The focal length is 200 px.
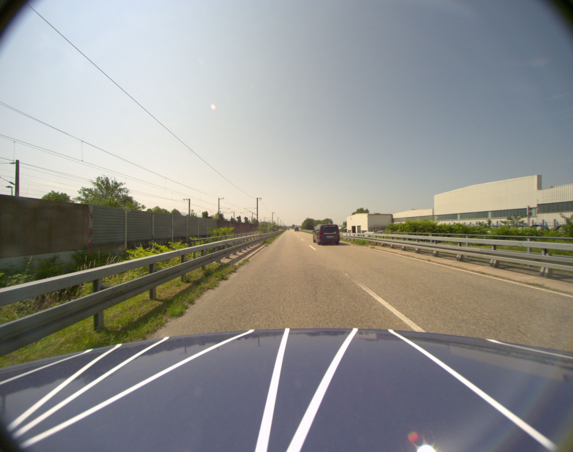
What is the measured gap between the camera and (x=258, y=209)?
6443cm

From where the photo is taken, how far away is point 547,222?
3074cm

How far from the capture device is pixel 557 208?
29.6 m

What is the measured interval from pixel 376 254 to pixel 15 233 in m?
16.8

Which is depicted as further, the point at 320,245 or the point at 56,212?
the point at 320,245

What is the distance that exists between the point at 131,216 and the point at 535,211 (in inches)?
2097

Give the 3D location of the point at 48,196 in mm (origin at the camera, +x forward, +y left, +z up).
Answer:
(50474, 60002, 8056)

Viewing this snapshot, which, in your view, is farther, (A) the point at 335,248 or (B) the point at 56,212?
(A) the point at 335,248

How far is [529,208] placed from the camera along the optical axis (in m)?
32.9

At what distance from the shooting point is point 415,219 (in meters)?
59.7

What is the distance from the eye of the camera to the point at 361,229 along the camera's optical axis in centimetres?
7563

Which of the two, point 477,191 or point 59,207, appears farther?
point 477,191

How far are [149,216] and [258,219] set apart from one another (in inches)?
1955

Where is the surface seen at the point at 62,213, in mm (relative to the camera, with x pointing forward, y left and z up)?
(8823, 9879, 643)

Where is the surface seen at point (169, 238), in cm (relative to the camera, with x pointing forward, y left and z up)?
(1692, 998, -89)

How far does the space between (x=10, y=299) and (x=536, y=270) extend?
14728 mm

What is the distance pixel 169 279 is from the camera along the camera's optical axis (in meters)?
4.49

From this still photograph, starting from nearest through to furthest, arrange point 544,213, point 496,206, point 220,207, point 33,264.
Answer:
point 33,264 → point 544,213 → point 496,206 → point 220,207

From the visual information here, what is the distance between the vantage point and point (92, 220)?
1018 cm

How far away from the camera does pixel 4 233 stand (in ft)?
23.1

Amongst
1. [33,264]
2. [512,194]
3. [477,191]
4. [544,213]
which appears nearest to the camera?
[33,264]

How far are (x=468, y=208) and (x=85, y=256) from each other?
59405mm

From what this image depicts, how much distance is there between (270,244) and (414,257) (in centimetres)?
1375
